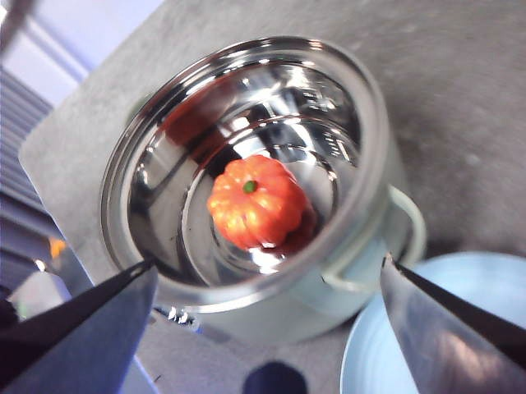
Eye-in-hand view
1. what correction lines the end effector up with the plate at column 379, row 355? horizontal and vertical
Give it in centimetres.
You'd go 8.8 centimetres right and 15.4 centimetres down.
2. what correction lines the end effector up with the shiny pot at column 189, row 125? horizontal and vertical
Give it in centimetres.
You'd go 7.8 centimetres left and 0.5 centimetres up.
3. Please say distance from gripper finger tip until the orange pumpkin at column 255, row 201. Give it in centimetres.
Close to 15.7 centimetres.
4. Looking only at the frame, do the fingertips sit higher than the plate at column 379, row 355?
Yes.
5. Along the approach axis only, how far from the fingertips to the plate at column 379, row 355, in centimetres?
Approx. 11.5 centimetres.
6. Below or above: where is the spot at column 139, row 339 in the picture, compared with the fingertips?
In the picture, the spot at column 139, row 339 is below the fingertips.
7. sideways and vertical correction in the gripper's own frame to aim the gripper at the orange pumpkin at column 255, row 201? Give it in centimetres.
Move the gripper 1.1 centimetres left and 3.6 centimetres down.
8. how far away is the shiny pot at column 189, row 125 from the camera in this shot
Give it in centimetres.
It's roughly 36.4 centimetres from the lens.
